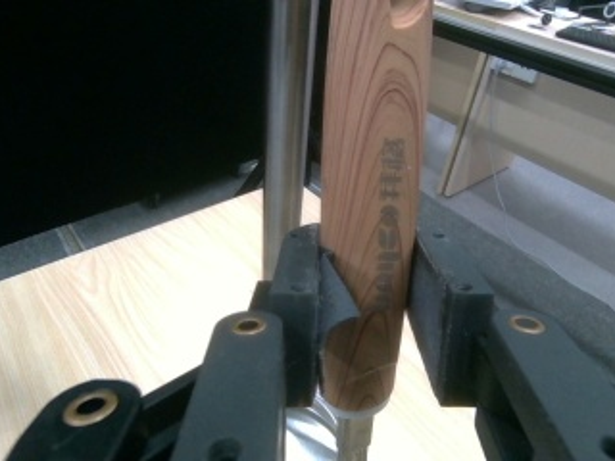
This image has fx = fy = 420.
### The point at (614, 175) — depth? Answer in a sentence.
The point at (614, 175) sits about 4.0 ft away.

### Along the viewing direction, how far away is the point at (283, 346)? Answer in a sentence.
I'd say 0.2 ft.

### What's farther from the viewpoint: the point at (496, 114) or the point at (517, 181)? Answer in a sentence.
I'd go with the point at (517, 181).

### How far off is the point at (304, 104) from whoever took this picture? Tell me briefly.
Roughly 0.6 ft from the viewpoint.

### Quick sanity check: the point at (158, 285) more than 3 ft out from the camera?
nope

